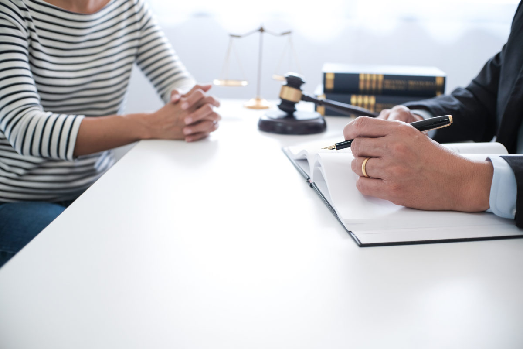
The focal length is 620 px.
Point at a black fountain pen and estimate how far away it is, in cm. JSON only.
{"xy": [416, 125], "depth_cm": 68.9}
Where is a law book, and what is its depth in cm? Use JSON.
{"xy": [383, 79], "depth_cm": 106.7}
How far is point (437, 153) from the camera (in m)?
0.660
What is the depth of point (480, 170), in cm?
65.9
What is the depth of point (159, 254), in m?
0.601
